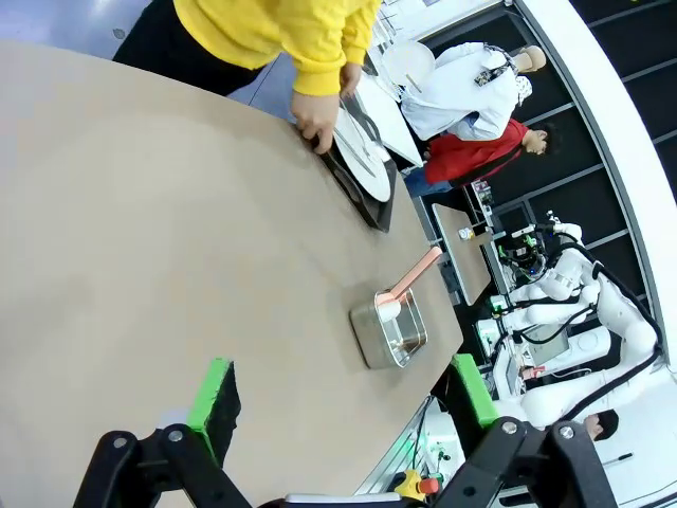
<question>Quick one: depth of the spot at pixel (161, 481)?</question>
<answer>8.7 centimeters.</answer>
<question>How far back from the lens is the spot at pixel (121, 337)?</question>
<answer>27.9 centimeters.</answer>
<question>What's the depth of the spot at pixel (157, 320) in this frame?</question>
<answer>31.5 centimeters.</answer>
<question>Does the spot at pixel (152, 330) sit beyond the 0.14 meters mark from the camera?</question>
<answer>Yes.</answer>
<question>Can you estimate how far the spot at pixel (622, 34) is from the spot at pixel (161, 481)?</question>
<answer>471.8 centimeters.</answer>
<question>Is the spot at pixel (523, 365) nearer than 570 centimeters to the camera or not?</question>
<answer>Yes.</answer>
